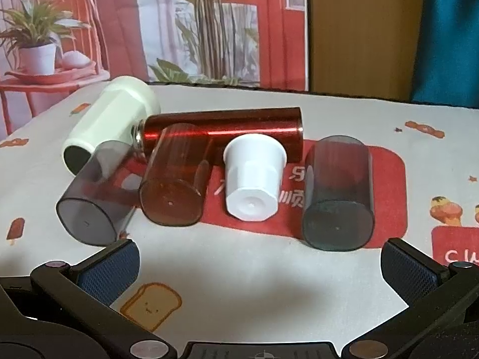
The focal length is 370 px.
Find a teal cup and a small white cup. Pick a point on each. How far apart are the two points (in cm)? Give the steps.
Teal cup: pixel (340, 196), depth ≈ 29.0 cm
Small white cup: pixel (253, 179), depth ≈ 33.6 cm
Offset in the image plane ≈ 7.1 cm
Depth offset = 33.6 − 29.0 = 4.6 cm
Total distance = √(offset in the image plane² + depth offset²) = √(7.1² + 4.6²) = 8.5 cm
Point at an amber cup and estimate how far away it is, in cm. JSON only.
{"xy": [173, 184], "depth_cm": 32.9}
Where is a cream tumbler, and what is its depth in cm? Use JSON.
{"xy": [111, 124], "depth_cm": 41.1}
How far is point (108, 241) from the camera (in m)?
0.324
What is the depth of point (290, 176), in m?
0.411
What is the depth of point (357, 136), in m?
0.487
